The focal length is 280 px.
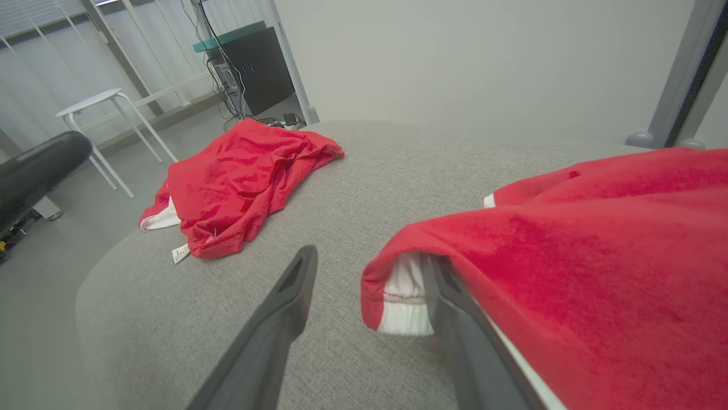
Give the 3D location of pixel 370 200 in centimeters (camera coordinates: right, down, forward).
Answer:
(0.7, -2.7, 27.8)

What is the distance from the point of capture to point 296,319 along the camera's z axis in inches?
3.25

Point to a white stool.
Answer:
[91, 102]

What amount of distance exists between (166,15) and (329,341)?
2910 millimetres

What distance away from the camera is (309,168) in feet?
1.138

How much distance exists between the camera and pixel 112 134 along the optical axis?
209.5cm

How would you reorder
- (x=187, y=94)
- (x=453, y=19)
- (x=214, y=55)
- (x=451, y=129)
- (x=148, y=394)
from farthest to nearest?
(x=187, y=94), (x=214, y=55), (x=453, y=19), (x=451, y=129), (x=148, y=394)

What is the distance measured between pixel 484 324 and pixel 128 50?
2963 millimetres

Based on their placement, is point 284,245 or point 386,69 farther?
point 386,69

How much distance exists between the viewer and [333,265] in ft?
0.732

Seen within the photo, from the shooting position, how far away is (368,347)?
6.61 inches

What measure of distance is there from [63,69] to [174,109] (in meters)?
0.715

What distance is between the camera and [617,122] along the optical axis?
0.496 metres

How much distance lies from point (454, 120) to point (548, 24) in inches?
10.48

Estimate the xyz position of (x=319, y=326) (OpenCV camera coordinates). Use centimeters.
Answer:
(-3.0, 6.6, 18.8)

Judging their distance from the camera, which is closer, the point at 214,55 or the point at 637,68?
the point at 637,68

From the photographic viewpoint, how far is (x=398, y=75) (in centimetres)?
73.6

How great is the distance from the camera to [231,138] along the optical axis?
0.417 m
